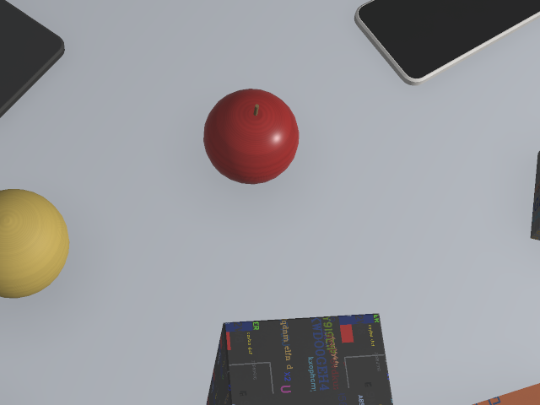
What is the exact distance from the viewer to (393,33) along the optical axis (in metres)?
0.741

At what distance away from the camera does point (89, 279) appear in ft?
2.101

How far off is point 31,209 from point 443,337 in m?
0.274

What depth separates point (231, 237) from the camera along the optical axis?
664 millimetres

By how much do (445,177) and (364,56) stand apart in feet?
0.365

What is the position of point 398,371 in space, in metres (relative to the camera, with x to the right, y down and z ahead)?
(0.082, 0.108, 0.637)

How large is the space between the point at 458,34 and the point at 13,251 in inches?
14.54

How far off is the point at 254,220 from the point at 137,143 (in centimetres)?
9.8

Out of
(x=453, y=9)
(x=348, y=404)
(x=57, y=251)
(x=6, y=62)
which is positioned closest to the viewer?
(x=348, y=404)

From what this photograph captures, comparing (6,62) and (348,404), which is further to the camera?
(6,62)

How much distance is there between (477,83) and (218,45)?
0.193m

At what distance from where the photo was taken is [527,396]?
2.020ft

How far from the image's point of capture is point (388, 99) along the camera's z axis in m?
0.725

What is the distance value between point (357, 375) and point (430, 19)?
1.305 feet

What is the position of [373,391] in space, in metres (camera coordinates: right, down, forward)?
(0.044, 0.079, 0.420)

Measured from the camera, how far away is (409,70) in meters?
0.728

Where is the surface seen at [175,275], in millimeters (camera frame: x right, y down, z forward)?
(-61, 47, 648)

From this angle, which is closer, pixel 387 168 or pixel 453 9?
pixel 387 168

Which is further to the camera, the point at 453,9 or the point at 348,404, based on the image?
the point at 453,9

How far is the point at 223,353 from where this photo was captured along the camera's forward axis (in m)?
0.434

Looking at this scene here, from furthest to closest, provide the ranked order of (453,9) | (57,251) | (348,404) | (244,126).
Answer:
1. (453,9)
2. (244,126)
3. (57,251)
4. (348,404)

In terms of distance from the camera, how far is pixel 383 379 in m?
0.423

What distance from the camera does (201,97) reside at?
70.8 cm
